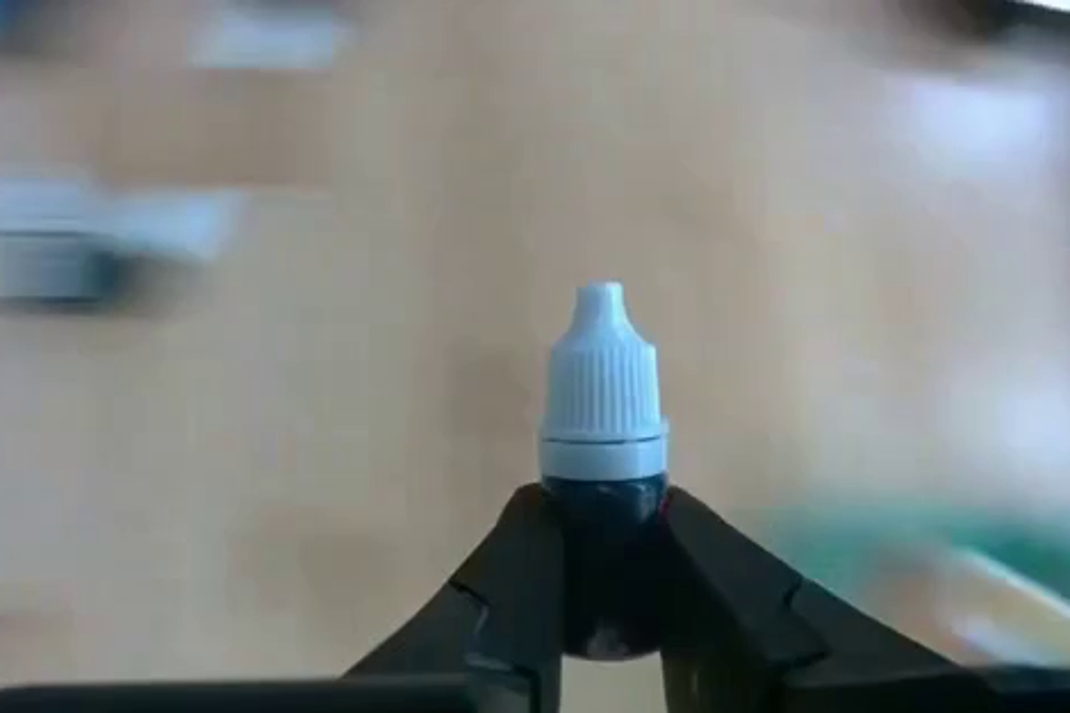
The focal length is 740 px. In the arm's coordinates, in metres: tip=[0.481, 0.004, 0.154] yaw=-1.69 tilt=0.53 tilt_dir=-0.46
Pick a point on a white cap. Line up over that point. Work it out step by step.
White cap: pixel (602, 406)
Spot straight below the gripper: (616, 528)
Error right in the picture ≈ -0.007 m
Error up in the picture ≈ 0.016 m
Picture right, in the arm's axes = (cos(yaw), sin(yaw)) = (cos(-1.69), sin(-1.69)) = (-0.119, -0.993)
Picture up, in the arm's axes = (-sin(yaw), cos(yaw)) = (0.993, -0.119)
Move = error right * picture right + error up * picture up = -0.007 * (-0.119, -0.993) + 0.016 * (0.993, -0.119) = (0.017, 0.005) m
Goal = tip + move = (0.481, 0.004) + (0.017, 0.005) = (0.498, 0.009) m
Distance to move = sqrt(0.017^2 + 0.005^2) = 0.018 m
Lined up already (within 0.02 m)? 0.018 < 0.02, so yes
